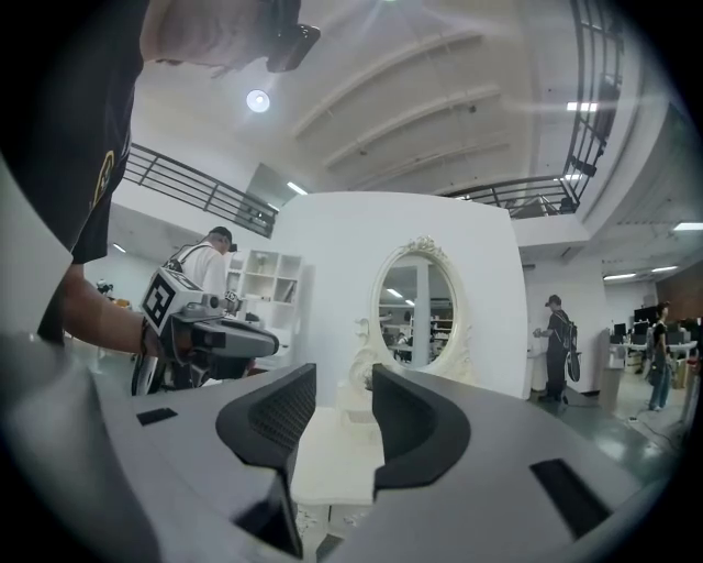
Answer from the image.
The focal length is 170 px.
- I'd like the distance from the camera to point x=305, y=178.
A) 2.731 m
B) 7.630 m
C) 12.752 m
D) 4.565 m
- D
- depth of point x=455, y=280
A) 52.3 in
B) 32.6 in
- B
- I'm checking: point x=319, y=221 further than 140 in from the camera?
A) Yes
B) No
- B
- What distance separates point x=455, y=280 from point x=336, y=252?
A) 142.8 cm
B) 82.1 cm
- A
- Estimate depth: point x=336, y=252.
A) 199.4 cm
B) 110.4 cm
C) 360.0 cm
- A
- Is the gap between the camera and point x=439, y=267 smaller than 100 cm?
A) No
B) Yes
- B
